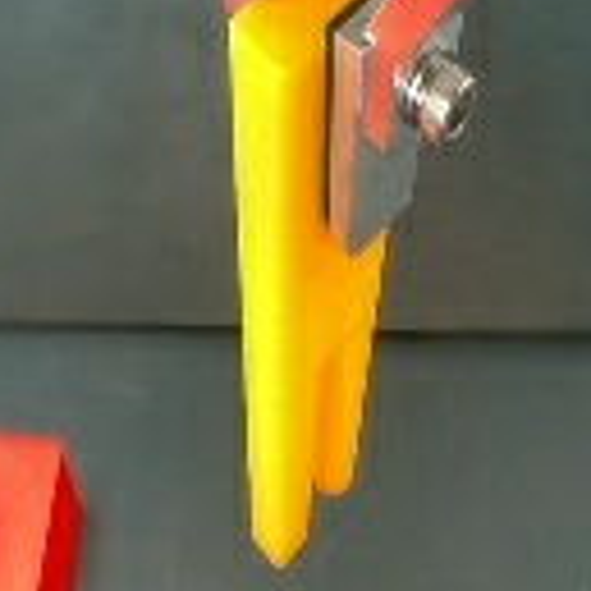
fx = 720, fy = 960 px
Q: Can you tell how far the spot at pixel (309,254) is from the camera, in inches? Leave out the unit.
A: 6.2
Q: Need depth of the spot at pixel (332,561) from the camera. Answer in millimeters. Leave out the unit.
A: 337
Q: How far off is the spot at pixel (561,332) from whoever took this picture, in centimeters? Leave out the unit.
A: 39.6
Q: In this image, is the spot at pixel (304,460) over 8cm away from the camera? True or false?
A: true
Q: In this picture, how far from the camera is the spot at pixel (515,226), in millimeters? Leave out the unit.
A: 384
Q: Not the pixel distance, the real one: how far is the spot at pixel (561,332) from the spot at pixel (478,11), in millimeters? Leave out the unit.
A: 139
